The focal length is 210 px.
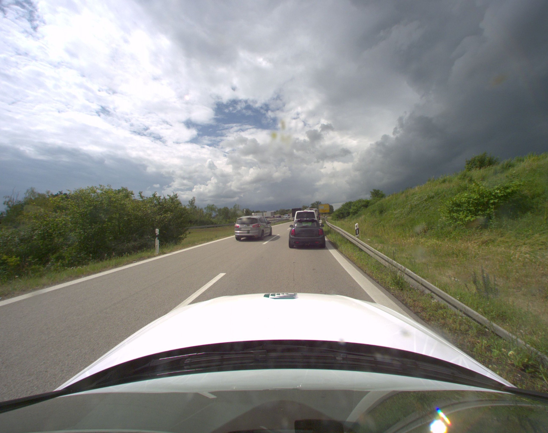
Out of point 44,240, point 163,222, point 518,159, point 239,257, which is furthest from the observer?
point 518,159

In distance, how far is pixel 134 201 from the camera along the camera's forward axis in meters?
14.7

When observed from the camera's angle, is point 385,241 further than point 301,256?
Yes

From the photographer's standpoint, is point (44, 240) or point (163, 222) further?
point (163, 222)

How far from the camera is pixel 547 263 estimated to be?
14.5ft

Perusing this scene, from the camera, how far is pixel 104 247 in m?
13.8

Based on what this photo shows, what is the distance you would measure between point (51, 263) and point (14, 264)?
1.34 metres

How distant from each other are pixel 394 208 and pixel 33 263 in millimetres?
27015

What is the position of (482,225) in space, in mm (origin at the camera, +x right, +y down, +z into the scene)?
(9847, 490, 9845)

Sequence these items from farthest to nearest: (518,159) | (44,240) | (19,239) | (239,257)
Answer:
(518,159) → (44,240) → (19,239) → (239,257)

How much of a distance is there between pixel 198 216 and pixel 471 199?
192ft

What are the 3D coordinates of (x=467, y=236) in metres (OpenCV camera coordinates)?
(8.72, 0.98, 9.40)

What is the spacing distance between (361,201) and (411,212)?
32.8 m

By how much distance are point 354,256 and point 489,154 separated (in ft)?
134

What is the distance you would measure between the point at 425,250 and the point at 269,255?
6002 millimetres

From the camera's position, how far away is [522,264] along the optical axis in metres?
4.82

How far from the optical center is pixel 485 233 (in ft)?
29.5

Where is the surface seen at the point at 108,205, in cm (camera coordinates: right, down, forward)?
(-1014, -59, 1229)

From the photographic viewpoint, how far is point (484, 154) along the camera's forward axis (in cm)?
3306

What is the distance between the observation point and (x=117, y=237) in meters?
14.3

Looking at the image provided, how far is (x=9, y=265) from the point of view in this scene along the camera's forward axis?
344 inches

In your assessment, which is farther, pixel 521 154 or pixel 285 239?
pixel 521 154

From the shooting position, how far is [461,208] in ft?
35.1
